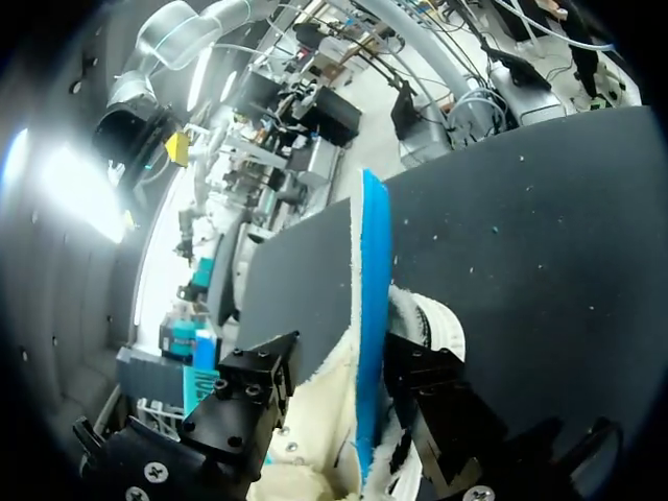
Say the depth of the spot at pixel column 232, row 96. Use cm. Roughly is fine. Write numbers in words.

four hundred seventeen centimetres

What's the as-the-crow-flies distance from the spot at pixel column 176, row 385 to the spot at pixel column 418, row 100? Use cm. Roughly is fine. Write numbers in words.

two hundred thirty-seven centimetres

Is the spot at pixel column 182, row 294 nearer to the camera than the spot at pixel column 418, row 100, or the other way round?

the spot at pixel column 418, row 100

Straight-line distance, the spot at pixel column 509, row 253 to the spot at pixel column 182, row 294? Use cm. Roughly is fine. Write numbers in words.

five hundred thirty-six centimetres

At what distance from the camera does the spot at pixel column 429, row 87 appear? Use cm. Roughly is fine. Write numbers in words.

one hundred twenty-six centimetres

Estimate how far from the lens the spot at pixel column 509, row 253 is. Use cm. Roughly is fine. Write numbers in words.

twelve centimetres

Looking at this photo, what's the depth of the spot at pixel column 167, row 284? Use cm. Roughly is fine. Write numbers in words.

three hundred sixty-four centimetres

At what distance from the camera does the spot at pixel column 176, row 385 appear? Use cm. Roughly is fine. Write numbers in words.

one hundred seven centimetres

